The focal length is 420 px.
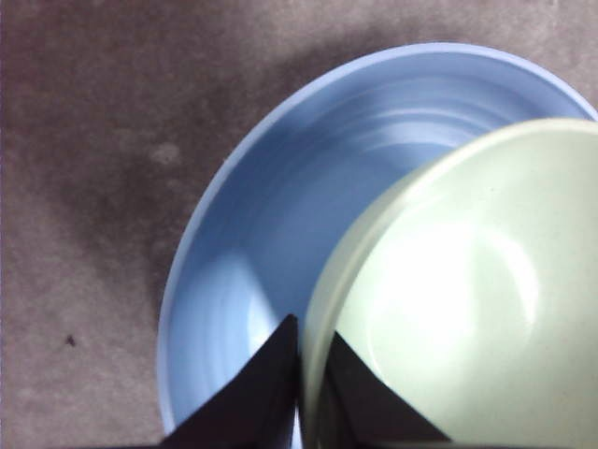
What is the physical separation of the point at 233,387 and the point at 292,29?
12.2 centimetres

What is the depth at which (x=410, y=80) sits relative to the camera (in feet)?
0.48

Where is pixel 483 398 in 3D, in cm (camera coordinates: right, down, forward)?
(6.9, 6.7, 16.5)

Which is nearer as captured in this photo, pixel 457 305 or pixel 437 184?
pixel 437 184

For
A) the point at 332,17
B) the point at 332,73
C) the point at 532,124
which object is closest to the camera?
the point at 532,124

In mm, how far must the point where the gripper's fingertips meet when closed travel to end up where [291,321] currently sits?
9

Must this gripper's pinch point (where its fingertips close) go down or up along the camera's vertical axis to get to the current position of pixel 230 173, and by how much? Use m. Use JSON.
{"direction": "up", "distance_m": 0.045}

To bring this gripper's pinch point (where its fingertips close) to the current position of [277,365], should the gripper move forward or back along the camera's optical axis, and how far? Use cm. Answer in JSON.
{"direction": "back", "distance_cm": 3.2}

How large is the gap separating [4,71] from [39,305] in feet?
0.24

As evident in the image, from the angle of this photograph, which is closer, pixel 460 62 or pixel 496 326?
pixel 460 62

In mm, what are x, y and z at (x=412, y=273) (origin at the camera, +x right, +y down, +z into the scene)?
(40, 18, 159)

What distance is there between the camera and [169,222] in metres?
0.15

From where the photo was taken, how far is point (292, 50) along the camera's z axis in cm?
15.2

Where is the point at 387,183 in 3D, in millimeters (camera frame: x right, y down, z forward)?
(31, -16, 161)

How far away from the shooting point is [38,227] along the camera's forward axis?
13.6 centimetres

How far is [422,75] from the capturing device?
0.477ft

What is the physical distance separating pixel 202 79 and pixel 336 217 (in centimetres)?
6.7

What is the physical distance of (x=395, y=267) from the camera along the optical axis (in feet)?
0.51

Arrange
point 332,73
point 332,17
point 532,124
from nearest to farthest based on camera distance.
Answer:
point 532,124
point 332,73
point 332,17

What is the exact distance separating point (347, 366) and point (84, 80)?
0.12m

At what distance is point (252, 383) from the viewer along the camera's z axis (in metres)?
0.09

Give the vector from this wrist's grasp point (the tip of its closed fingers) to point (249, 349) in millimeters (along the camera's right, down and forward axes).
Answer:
(-21, 15, 29)

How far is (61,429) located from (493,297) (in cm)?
16.3

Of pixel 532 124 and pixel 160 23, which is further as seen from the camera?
pixel 160 23

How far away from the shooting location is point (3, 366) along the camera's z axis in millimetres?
137

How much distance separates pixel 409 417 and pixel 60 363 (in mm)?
121

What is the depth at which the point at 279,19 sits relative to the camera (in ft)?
0.49
